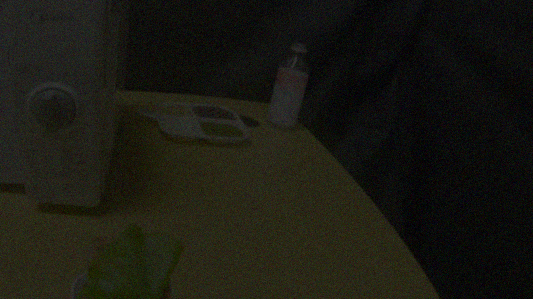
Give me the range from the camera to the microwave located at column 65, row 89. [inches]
9.3 inches
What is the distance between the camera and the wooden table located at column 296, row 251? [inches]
14.3 inches
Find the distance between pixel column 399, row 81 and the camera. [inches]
35.2 inches
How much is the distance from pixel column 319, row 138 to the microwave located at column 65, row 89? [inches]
30.8 inches
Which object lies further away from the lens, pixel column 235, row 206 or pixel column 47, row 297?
pixel column 235, row 206
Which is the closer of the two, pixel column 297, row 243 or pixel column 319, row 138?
pixel column 297, row 243
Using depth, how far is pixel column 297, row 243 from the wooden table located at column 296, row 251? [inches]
0.6 inches
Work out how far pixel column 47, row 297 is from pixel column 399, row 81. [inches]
38.6 inches
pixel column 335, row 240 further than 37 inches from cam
no
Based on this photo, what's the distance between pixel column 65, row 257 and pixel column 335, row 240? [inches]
12.6 inches
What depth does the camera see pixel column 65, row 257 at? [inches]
9.6 inches
